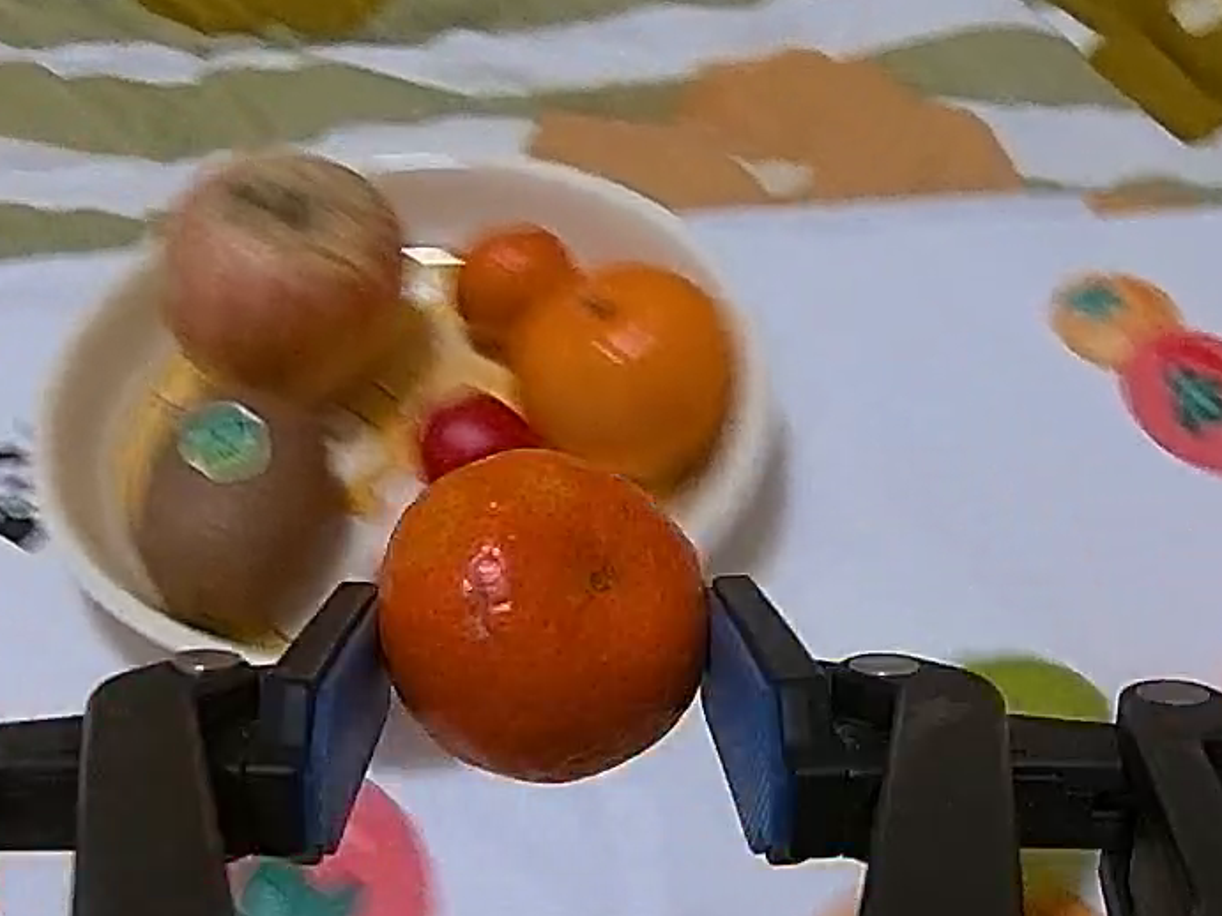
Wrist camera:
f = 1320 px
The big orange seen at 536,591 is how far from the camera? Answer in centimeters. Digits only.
13.1
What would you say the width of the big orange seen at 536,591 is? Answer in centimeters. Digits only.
3.4
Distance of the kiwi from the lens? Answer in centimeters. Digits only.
30.0
